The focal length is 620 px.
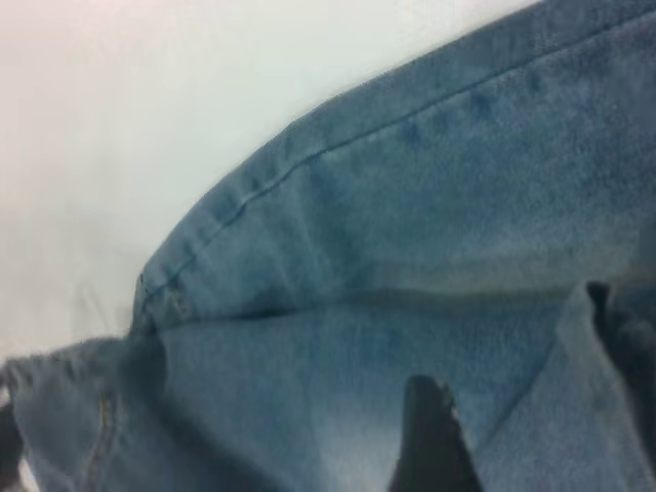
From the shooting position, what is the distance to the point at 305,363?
26.8cm

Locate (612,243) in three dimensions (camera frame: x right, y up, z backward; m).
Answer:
(0.085, 0.002, -0.185)

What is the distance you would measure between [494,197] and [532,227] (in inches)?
0.63

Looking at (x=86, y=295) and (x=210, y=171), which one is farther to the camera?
(x=86, y=295)

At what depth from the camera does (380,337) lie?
0.238 metres

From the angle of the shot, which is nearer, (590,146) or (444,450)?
(444,450)

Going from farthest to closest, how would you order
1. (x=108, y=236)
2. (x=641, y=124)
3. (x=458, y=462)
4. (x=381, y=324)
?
(x=108, y=236) > (x=381, y=324) > (x=641, y=124) > (x=458, y=462)

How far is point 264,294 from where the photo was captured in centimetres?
30.9

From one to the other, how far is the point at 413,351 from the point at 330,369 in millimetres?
43

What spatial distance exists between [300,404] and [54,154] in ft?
0.965

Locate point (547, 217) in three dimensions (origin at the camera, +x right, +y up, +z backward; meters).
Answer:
(0.071, 0.011, -0.197)

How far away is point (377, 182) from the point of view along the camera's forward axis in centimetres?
24.1

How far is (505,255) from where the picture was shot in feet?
0.691

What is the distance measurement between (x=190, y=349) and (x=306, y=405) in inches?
3.49

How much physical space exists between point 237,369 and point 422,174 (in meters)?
0.139

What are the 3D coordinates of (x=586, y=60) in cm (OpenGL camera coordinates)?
(7.5, 5.4, -17.9)

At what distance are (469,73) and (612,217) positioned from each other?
6.4 cm

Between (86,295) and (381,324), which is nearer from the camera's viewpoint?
(381,324)

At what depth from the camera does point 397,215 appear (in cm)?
23.9

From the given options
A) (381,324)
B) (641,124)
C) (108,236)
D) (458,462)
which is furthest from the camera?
(108,236)

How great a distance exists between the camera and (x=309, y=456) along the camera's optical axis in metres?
0.275

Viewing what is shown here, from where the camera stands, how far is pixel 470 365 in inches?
8.24

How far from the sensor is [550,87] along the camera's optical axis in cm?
18.7
